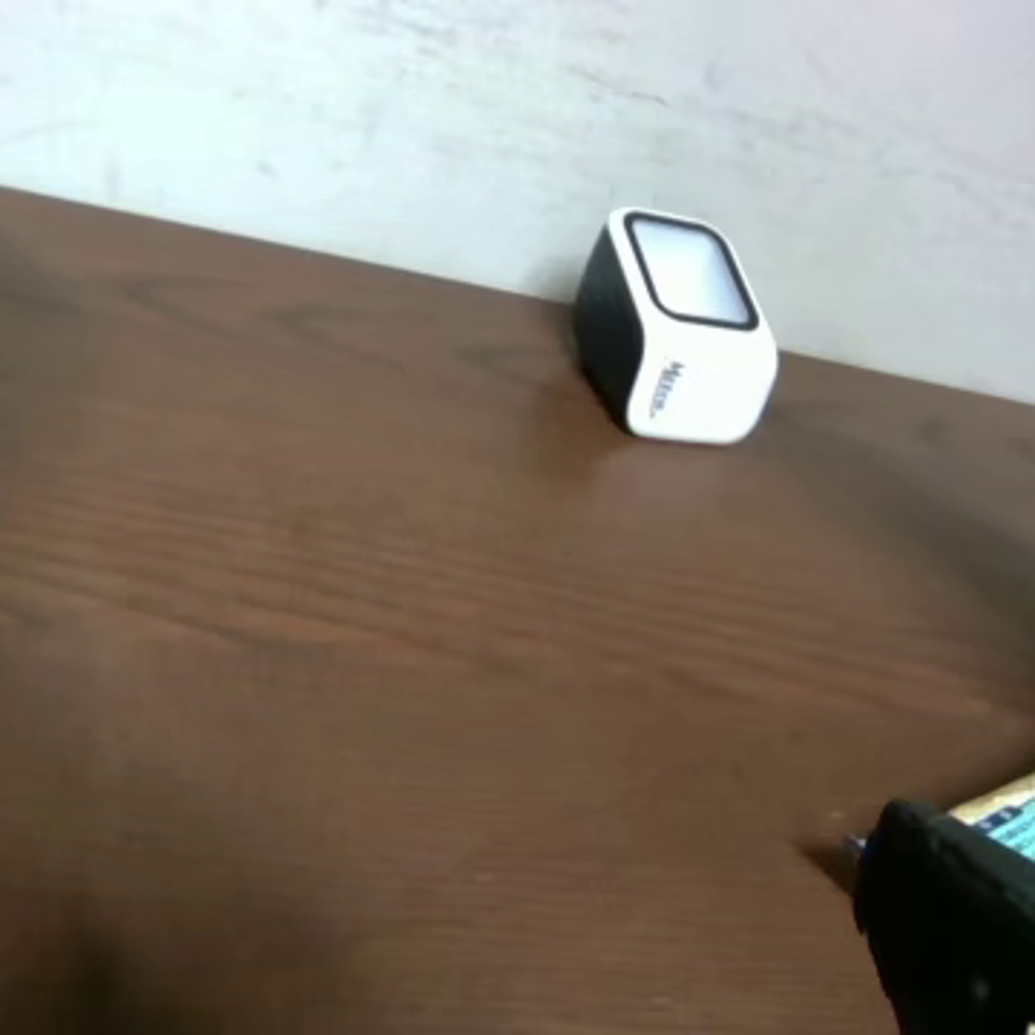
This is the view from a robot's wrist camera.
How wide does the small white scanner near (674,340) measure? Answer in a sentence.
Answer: From the image, the width of the small white scanner near (674,340) is estimated at 114 millimeters.
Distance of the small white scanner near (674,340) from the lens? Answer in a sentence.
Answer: The distance between the camera and the small white scanner near (674,340) comes out to 482 millimeters.
